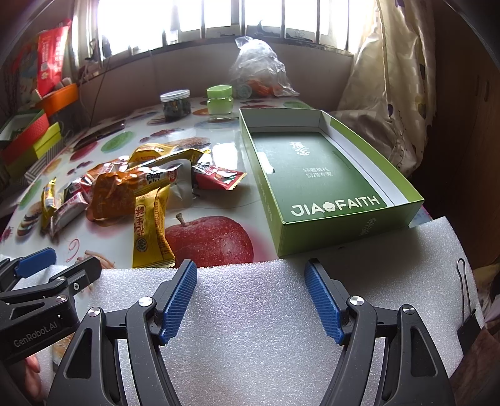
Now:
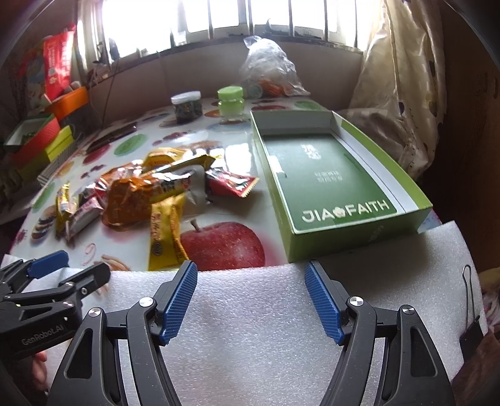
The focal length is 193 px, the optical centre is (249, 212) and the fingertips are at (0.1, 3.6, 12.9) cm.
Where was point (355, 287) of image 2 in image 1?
[349, 282]
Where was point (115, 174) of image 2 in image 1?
[101, 169]
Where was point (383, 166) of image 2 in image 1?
[373, 163]
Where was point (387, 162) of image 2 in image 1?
[378, 159]
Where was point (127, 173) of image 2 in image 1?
[113, 168]
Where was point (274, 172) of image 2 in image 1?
[263, 168]
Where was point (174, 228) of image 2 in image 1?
[158, 222]
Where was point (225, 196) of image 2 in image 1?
[212, 190]
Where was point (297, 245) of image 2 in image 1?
[287, 239]
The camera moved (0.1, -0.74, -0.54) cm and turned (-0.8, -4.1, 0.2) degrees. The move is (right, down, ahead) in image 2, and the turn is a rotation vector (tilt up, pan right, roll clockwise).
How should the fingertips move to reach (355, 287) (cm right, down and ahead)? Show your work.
Match in image 1: (349, 282)
Lens distortion: too large to triangulate
Estimated depth ≈ 11.6 cm
Right of the camera ≈ 7.6 cm
Down from the camera ≈ 5.4 cm
From the fingertips = (right, down, depth) - fingertips = (7.6, 5.4, 11.6) - (0.1, 3.6, 12.9) = (7.5, 1.8, -1.3) cm
Would closing now pinch that exact spot? no
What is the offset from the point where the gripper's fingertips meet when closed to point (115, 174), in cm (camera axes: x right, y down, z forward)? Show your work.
Match in image 1: (101, 169)
Lens distortion: too large to triangulate
Estimated depth ≈ 21.3 cm
Right of the camera ≈ -18.3 cm
Down from the camera ≈ -5.2 cm
From the fingertips = (right, down, depth) - fingertips = (-18.3, -5.2, 21.3) - (0.1, 3.6, 12.9) = (-18.4, -8.8, 8.4) cm
Would closing now pinch that exact spot? no
